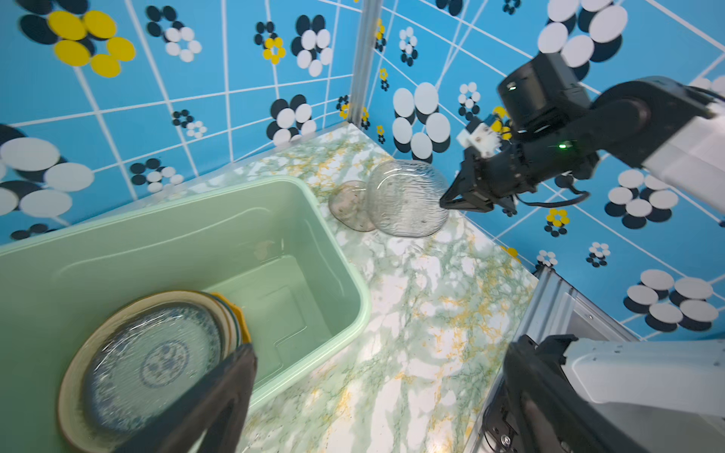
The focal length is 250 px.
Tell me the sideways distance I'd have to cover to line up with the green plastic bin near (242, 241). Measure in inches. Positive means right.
-8.8
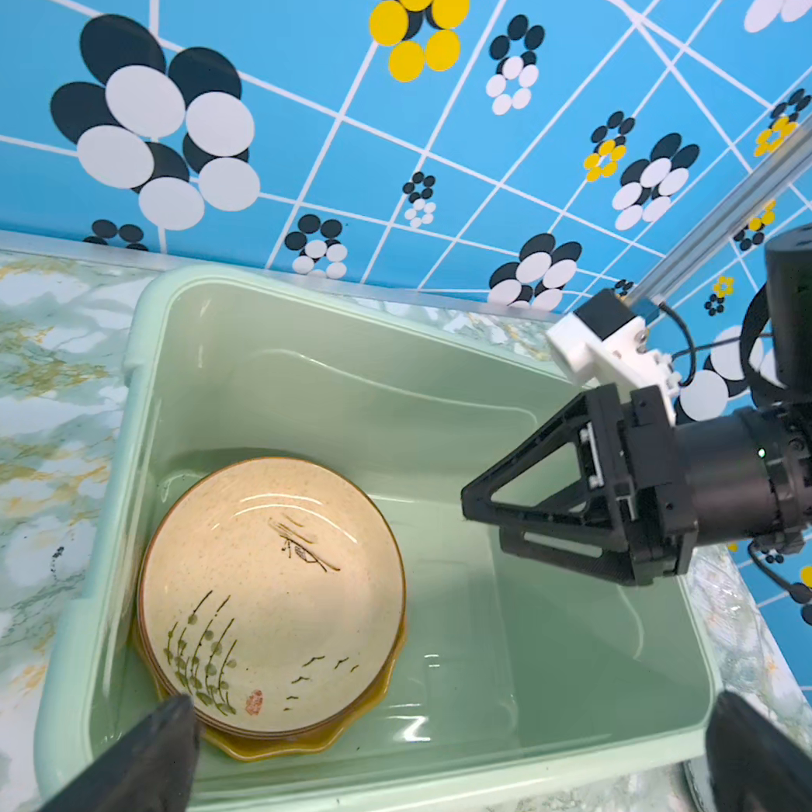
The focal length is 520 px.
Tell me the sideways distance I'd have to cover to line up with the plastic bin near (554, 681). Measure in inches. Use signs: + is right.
3.7
